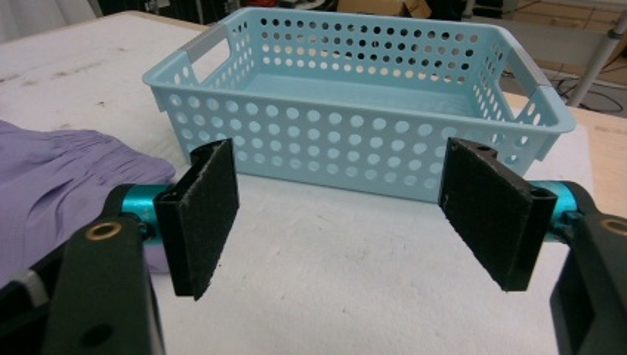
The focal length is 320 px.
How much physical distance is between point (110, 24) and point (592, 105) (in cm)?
216.0

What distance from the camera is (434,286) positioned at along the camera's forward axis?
0.20 meters

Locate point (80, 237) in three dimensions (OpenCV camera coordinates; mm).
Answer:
(-49, 13, 67)

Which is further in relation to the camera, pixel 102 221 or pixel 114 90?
pixel 114 90

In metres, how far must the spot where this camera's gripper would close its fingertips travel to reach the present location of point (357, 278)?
0.11

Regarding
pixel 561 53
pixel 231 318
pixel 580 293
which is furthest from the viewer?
pixel 561 53

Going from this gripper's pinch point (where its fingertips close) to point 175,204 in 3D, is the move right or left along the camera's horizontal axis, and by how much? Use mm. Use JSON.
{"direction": "left", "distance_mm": 39}

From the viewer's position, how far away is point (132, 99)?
1.243 ft

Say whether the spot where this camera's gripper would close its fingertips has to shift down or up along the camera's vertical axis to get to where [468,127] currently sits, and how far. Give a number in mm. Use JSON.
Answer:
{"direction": "up", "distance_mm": 38}

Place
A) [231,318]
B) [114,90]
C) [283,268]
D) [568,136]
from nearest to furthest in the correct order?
[231,318]
[283,268]
[568,136]
[114,90]

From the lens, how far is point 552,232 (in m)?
0.08

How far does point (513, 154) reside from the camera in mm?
206

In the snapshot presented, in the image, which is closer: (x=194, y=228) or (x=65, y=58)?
(x=194, y=228)

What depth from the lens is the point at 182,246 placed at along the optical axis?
0.07m

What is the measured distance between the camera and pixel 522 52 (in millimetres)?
279

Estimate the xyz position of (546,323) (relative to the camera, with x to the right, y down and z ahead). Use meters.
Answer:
(0.134, 0.084, 0.183)

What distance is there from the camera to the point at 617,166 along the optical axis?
0.30 m

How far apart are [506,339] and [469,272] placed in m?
0.04

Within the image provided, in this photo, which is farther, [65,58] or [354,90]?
[65,58]

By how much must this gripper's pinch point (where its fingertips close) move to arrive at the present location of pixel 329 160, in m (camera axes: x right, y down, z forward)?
(0.003, -0.019, 0.135)

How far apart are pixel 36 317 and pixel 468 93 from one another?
417 mm

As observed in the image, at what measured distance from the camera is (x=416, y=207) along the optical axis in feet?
0.82

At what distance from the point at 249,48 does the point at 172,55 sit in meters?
0.15

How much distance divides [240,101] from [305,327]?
0.493 feet

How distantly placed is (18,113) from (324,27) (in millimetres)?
357

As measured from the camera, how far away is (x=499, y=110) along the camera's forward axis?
0.961ft

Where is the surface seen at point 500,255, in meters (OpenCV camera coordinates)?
(0.048, 0.020, 0.081)
